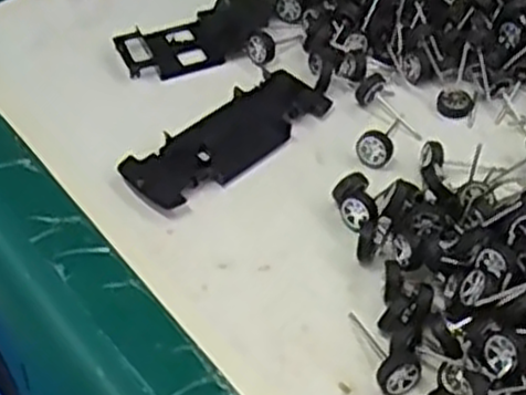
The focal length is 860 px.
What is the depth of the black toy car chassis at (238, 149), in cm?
48.4
